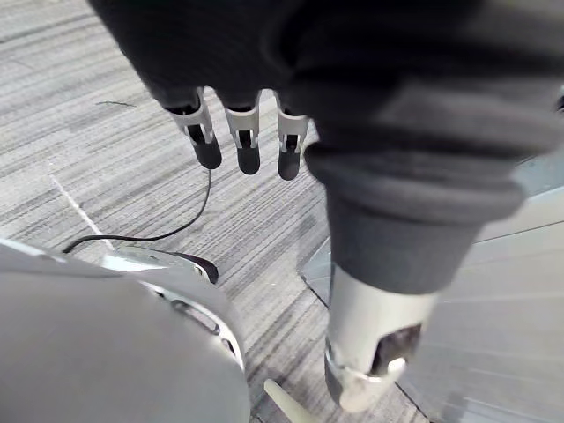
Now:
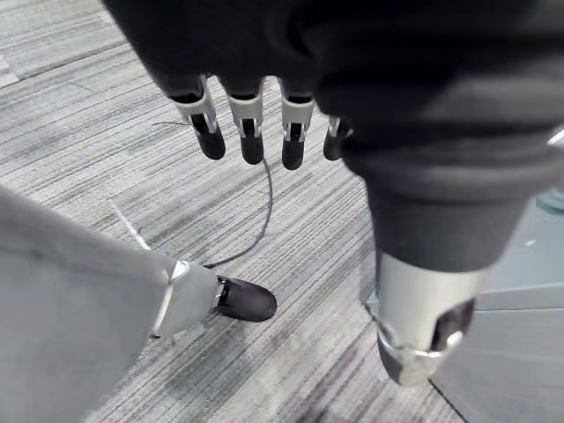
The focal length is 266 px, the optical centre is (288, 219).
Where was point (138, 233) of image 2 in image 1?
[80, 208]
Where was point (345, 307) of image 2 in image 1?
[283, 277]
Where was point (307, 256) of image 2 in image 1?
[249, 232]
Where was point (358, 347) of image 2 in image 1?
[293, 311]
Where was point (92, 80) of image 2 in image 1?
[34, 58]
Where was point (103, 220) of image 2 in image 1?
[45, 194]
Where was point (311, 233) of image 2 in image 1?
[253, 212]
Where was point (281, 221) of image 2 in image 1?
[225, 200]
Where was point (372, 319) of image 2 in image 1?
[307, 287]
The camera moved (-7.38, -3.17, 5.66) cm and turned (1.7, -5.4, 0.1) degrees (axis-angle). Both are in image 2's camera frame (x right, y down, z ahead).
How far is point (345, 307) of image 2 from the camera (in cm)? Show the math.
Match in image 1: (283, 277)
Lens distortion: small
Corrected for the turn = (283, 277) rotated by (-1.7, 5.4, -0.1) degrees = (308, 285)
Parallax in x = 308 - 345 = -37 px
Pixels from centre = 308 - 288 = 20 px
Depth = (focal length × move right - pixels from centre × move ahead) / parallax = (266 × (-7.38) - 20 × 5.66) / (-37) = (-1963.08 - 113.2) / (-37) = -2076.28 / (-37) = 56.1 cm
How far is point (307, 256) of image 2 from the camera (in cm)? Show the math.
Match in image 1: (249, 232)
Lens distortion: small
Corrected for the turn = (249, 232) rotated by (-1.7, 5.4, -0.1) degrees = (274, 240)
Parallax in x = 274 - 307 = -33 px
Pixels from centre = 274 - 288 = -14 px
Depth = (focal length × move right - pixels from centre × move ahead) / parallax = (266 × (-7.38) - (-14) × 5.66) / (-33) = (-1963.08 - (-79.24)) / (-33) = -1883.84 / (-33) = 57.1 cm
